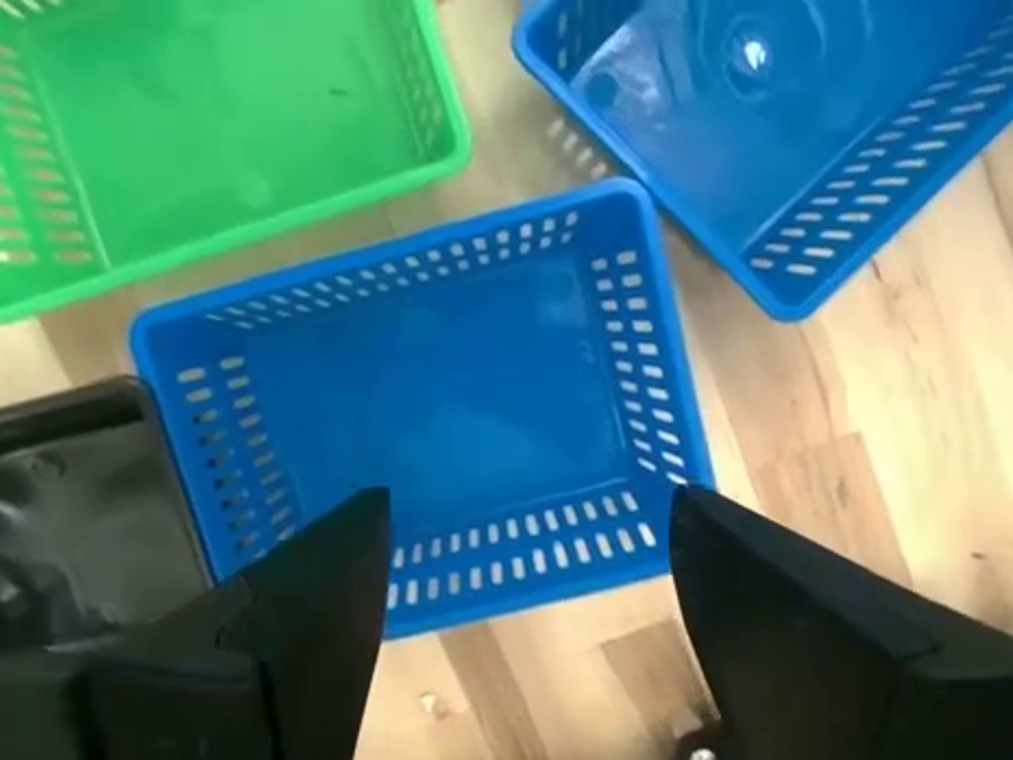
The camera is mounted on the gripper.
The z-distance from the camera to the green basket located at (138, 131) is 25.2 cm.
Edge to edge, the blue basket located at (447, 366) spans 15.2 cm.
The camera's distance to the blue basket located at (447, 366) comes out to 25.9 cm.
